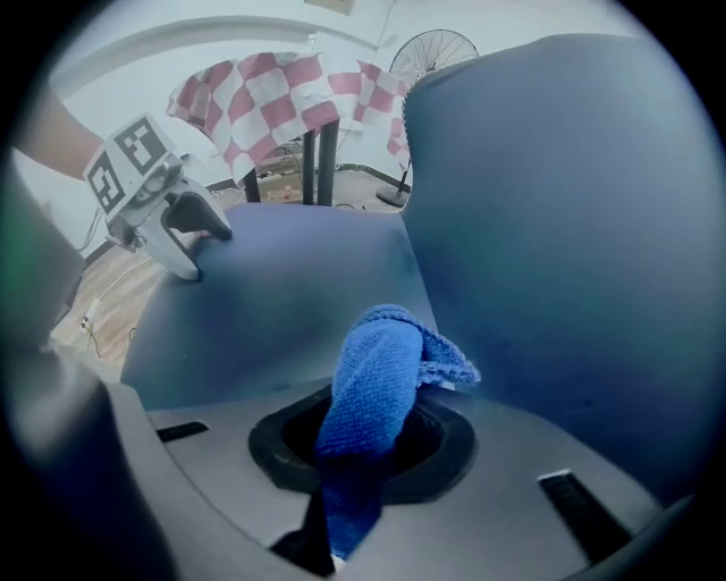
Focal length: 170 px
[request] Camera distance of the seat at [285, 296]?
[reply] Around 17.8 cm.
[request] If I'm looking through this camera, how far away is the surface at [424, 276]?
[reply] About 22.3 cm.
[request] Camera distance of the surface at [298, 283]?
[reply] 19.1 cm or so.
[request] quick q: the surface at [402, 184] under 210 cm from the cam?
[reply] yes
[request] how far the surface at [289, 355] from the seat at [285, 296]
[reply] About 6.7 cm, straight-line.
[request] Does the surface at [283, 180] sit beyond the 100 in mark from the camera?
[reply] no
